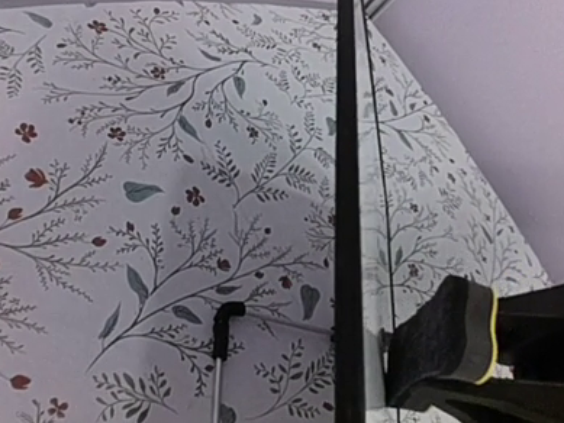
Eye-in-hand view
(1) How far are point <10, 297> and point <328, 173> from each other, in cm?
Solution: 32.5
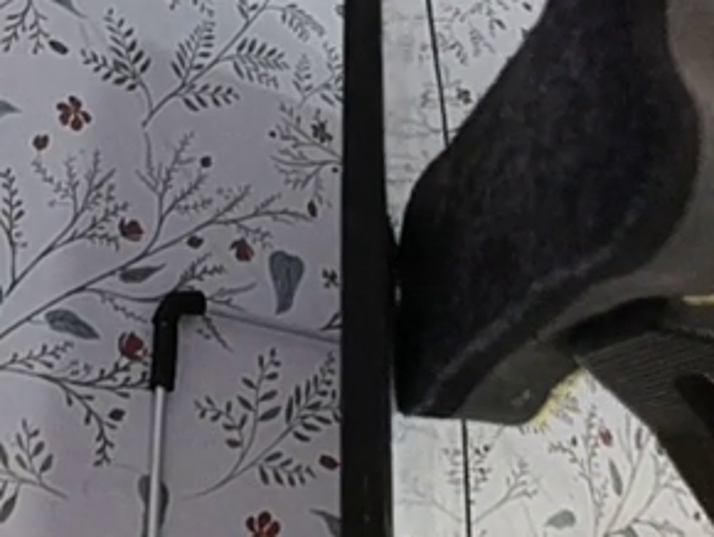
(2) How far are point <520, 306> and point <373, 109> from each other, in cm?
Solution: 3.9
